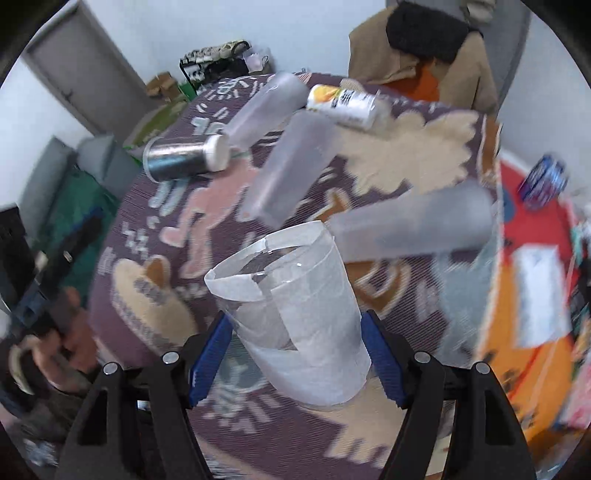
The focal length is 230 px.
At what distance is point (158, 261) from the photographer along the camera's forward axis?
324mm

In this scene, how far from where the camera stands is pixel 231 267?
0.412 ft

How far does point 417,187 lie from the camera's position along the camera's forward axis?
282mm

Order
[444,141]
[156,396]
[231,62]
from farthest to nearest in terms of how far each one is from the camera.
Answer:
[231,62] > [444,141] > [156,396]

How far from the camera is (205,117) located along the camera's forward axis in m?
0.408

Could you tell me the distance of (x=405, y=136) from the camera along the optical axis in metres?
0.309

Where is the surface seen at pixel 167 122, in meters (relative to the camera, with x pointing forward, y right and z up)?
(1.743, -1.294, 1.313)

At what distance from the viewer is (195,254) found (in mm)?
314

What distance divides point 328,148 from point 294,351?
255mm

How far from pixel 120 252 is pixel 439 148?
1.965 ft

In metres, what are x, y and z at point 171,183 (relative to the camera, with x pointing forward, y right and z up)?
(0.374, -0.236, 0.132)

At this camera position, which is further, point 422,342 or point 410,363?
point 422,342

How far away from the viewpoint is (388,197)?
0.286 meters

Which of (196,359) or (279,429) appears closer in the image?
(196,359)

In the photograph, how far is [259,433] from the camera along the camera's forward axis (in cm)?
22.3

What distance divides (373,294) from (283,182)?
0.560ft

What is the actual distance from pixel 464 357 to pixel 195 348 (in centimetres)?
29.1
